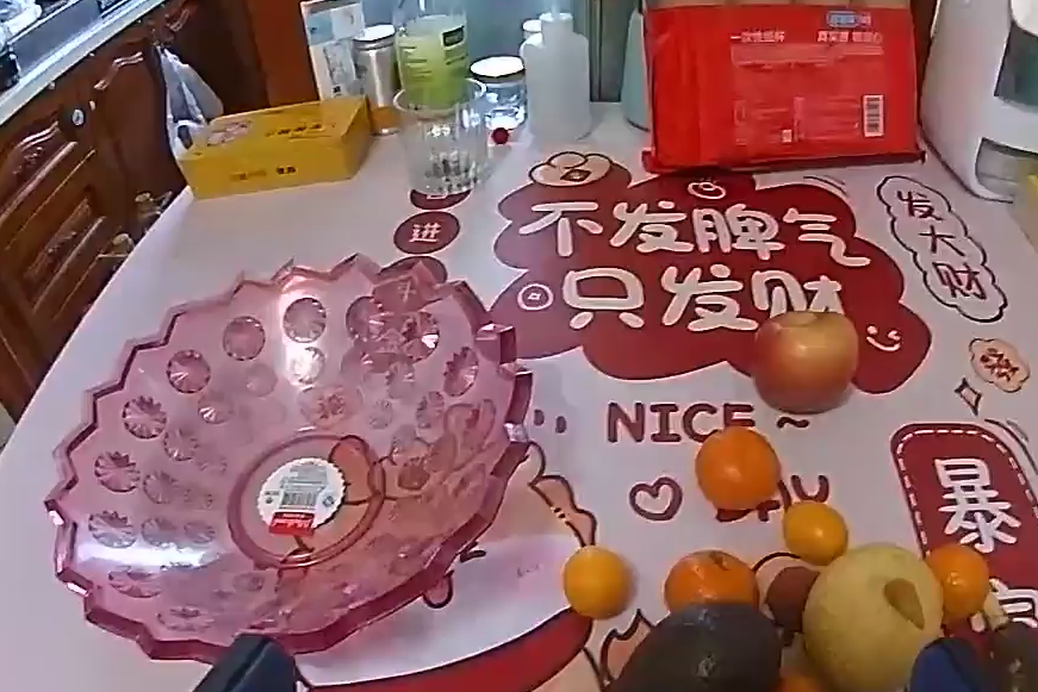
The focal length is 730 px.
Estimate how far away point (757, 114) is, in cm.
60.0
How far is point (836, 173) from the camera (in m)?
0.658
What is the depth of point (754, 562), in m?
0.379
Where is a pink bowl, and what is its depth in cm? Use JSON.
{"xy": [290, 462], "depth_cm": 41.8}
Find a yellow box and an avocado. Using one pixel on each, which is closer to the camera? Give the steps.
Yellow box: at (290, 145), depth ≈ 62.0 cm
Avocado: at (701, 678), depth ≈ 28.1 cm
Depths: 28.1 < 62.0
Answer: avocado
